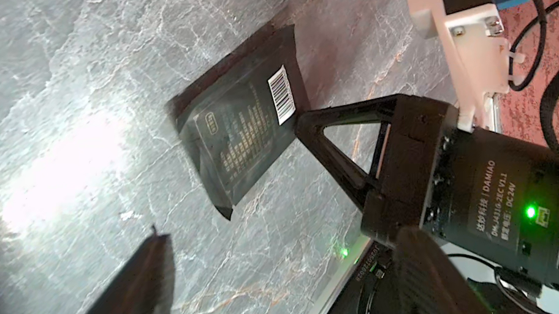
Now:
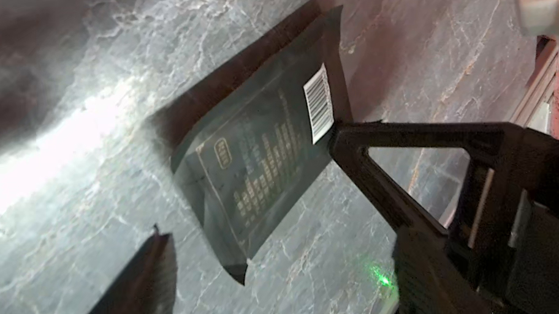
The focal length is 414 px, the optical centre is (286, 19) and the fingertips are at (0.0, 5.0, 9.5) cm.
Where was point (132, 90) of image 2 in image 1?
[112, 41]
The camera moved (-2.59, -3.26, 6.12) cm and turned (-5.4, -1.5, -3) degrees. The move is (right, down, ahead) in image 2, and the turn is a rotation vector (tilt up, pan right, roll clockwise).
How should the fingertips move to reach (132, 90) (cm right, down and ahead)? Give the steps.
In image 1: (112, 41)
Lens distortion: small
Without the rotation = (112, 41) rotated by (5.4, 1.5, 3) degrees = (125, -7)
Disparity in y = -7 - 90 = -97 px
Pixels from centre = -7 - 19 = -26 px
Depth = (focal length * move down - pixels from centre * move ahead) / disparity = (414 * (-3.26) - (-26) * 6.12) / (-97) = (-1349.64 - (-159.12)) / (-97) = -1190.52 / (-97) = 12.3 cm
Right of the camera = (x - centre x) * depth / focal length = (132 - 286) * 12.3 / 414 = -4.6 cm
Down from the camera = (y - centre y) * depth / focal length = (90 - 19) * 12.3 / 414 = 2.1 cm
Offset = (right, down, depth) - fingertips = (-4.6, 2.1, 12.3) - (0.0, 5.0, 9.5) = (-4.6, -2.9, 2.8) cm
Between the fingers? no
